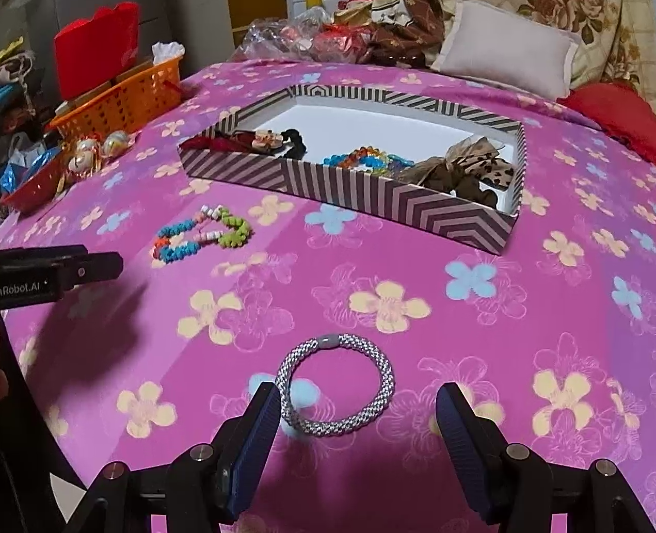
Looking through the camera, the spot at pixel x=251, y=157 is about 0.257 m away.
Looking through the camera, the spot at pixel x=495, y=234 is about 0.193 m away.
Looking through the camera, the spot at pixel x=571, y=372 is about 0.138 m away.
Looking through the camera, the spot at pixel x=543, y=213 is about 0.240 m away.
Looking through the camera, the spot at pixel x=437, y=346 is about 0.162 m away.
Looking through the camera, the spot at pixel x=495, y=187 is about 0.262 m away.
